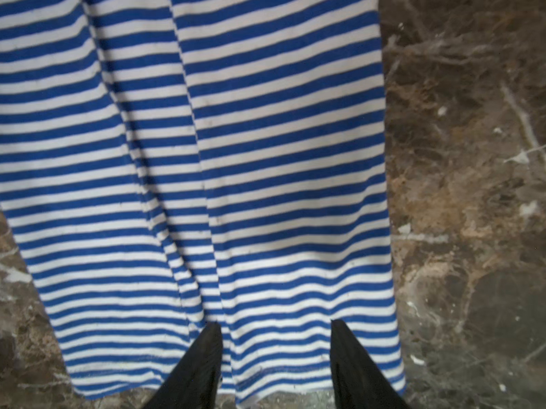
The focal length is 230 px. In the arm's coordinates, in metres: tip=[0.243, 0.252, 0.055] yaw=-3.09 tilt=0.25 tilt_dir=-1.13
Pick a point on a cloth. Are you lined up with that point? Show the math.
Cloth: at (177, 128)
Going straight down, the gripper lands at: (284, 274)
Error right in the image ≈ -0.058 m
Error up in the image ≈ 0.079 m
Image right, in the arm's axes = (cos(yaw), sin(yaw)) = (cos(-3.09), sin(-3.09)) = (-0.999, -0.052)
Image up, in the arm's axes = (-sin(yaw), cos(yaw)) = (0.052, -0.999)
Move = error right · image right + error up · image up = -0.058 · (-0.999, -0.052) + 0.079 · (0.052, -0.999) = (0.062, -0.076) m
New position = tip + move = (0.243, 0.252) + (0.062, -0.076) = (0.305, 0.176) m
Distance to move = √(0.062² + (-0.076)²) = 0.098 m
Lined up (within 0.02 m)? 0.098 ≥ 0.02, so no
